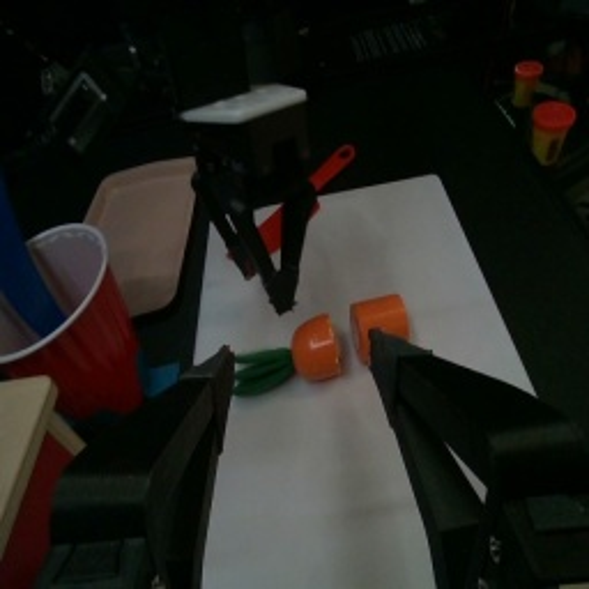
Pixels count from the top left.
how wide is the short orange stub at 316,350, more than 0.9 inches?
yes
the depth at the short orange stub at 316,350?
roughly 10.8 inches
